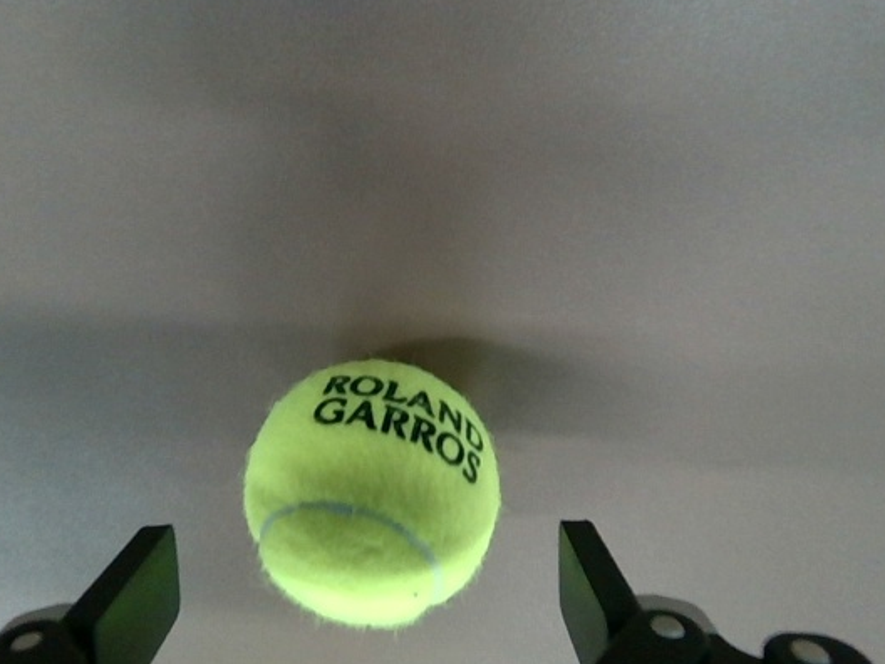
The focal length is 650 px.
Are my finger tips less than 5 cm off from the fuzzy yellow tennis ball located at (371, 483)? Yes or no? Yes.
